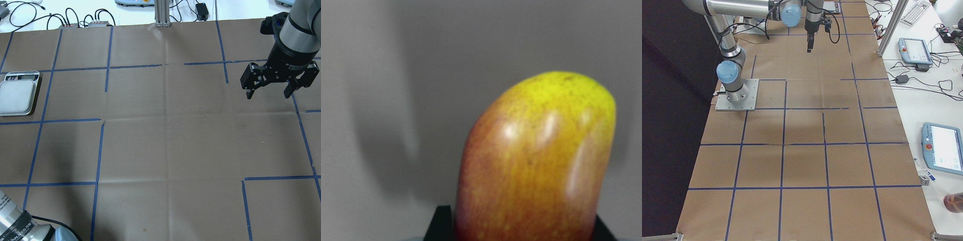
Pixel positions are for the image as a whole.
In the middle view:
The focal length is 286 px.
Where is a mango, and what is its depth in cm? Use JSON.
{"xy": [532, 177], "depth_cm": 11.1}
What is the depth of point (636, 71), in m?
0.15
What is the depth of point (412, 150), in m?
0.16
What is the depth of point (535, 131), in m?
0.11
